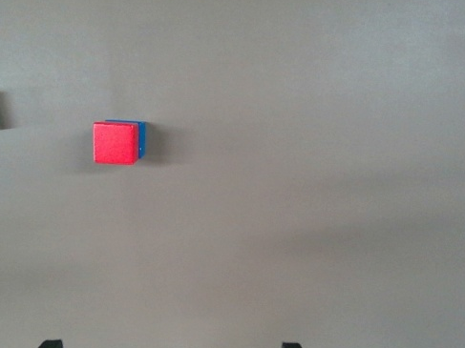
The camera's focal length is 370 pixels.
Would the robot find the small bright-red solid cube at (115,139) too wide for its fingers, which open to 3 centimeters? Answer in JSON. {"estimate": true}
Determine whether the small bright-red solid cube at (115,139) must move left or right to become horizontally centred in the image. Answer in JSON. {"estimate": "right"}
